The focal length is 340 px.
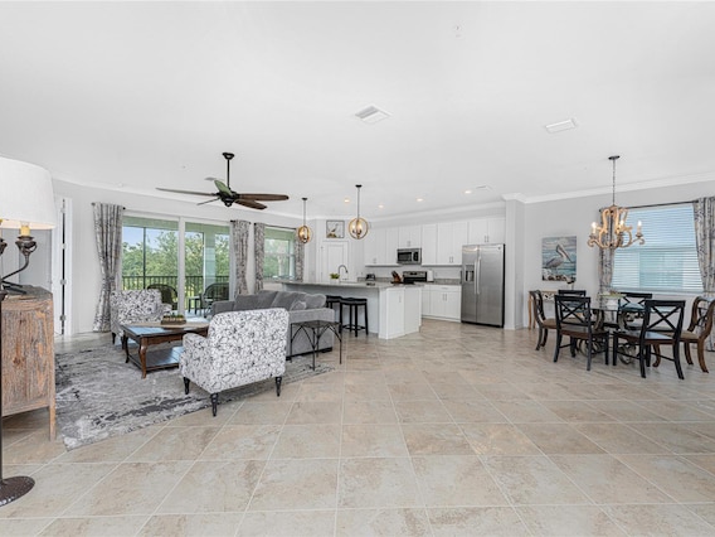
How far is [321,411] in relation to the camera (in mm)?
2904

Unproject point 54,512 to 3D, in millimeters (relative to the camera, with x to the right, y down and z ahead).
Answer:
(-1483, 1200, 1753)

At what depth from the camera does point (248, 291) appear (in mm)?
8209

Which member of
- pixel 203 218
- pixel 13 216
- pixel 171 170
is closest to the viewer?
pixel 13 216

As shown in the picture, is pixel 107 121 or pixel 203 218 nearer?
pixel 107 121

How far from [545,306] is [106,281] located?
8.34 meters

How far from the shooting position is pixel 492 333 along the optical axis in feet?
20.8

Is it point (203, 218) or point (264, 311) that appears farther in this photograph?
point (203, 218)

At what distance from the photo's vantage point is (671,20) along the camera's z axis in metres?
1.88

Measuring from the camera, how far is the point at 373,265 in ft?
32.1

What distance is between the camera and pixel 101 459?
7.27 ft

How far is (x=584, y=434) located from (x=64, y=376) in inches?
195

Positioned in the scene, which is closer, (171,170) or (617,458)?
(617,458)

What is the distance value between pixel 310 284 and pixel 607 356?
4.92 meters

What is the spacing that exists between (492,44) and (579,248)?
5348 mm

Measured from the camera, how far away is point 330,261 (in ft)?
31.0

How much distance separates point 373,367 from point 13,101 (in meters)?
4.34

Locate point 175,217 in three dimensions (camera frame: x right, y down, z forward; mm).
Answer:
(-3744, -1057, 7241)

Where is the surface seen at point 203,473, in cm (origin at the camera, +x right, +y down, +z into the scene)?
(-90, 121, 205)

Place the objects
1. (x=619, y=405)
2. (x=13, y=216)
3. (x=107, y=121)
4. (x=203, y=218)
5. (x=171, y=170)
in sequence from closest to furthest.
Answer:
1. (x=13, y=216)
2. (x=619, y=405)
3. (x=107, y=121)
4. (x=171, y=170)
5. (x=203, y=218)

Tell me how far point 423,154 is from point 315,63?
87.4 inches

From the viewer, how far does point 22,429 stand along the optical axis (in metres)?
2.64

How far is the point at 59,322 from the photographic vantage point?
19.2 feet
